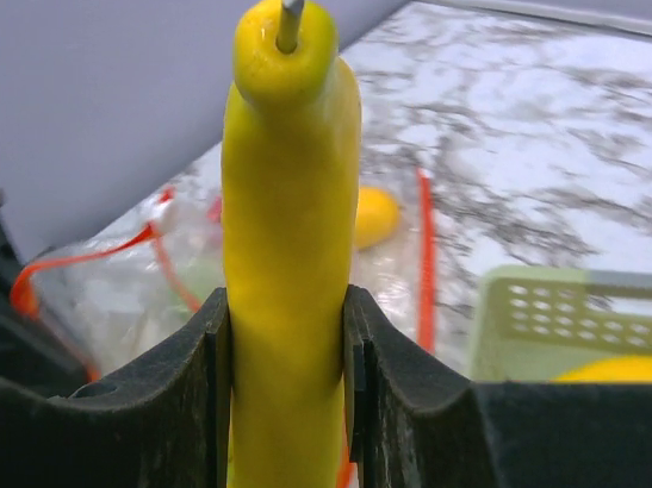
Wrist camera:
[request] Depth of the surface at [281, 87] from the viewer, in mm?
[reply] 88 millimeters
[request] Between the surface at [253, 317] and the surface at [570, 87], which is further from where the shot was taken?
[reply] the surface at [570, 87]
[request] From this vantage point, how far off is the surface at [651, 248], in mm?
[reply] 382 millimeters
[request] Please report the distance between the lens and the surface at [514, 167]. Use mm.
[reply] 484 millimeters
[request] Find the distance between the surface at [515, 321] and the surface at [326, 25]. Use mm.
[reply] 311 millimeters
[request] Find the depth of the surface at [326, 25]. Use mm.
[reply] 90 millimeters
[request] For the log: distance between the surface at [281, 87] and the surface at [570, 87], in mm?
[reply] 545 millimeters
